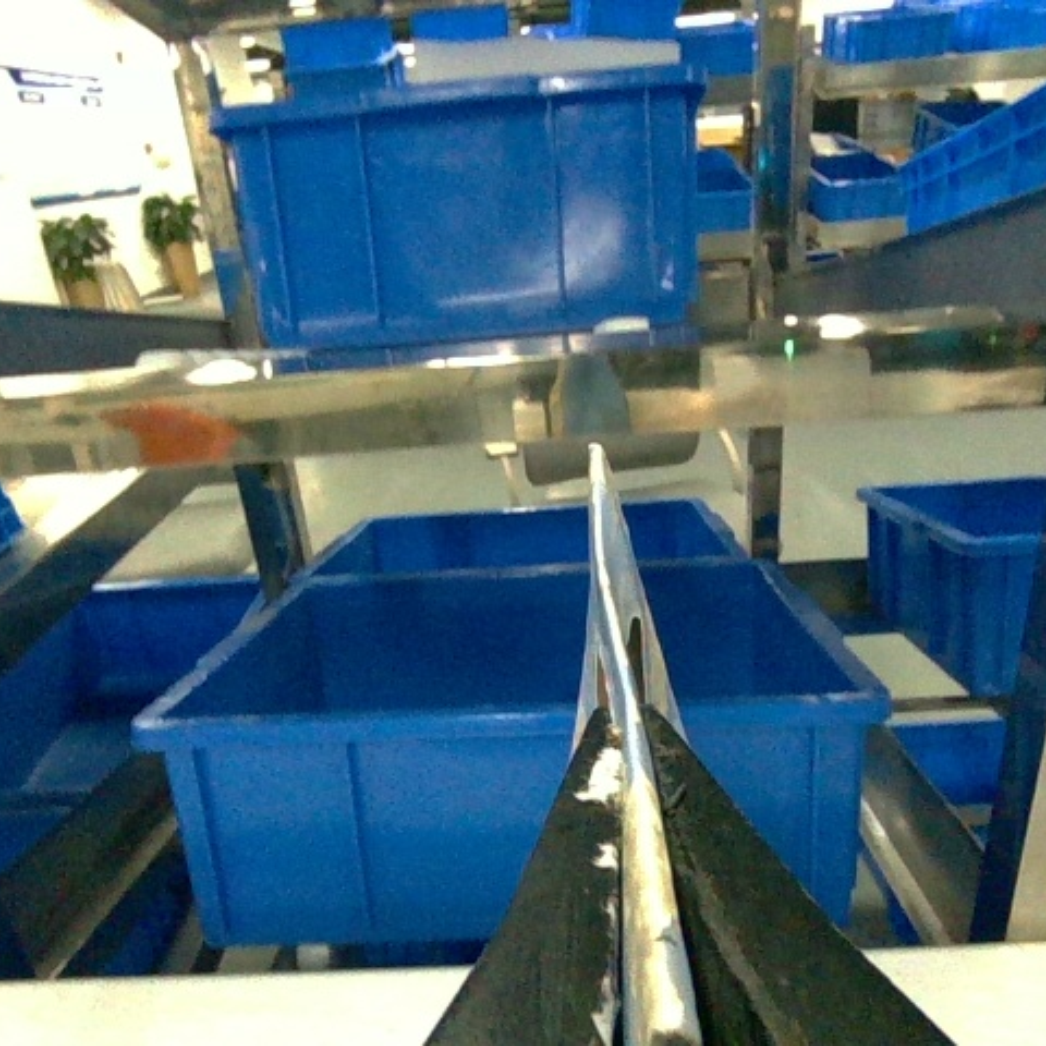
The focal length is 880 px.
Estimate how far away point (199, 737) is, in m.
0.54
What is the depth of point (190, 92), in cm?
93.8
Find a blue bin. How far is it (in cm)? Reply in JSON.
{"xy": [545, 190], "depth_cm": 61.7}
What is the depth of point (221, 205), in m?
1.01
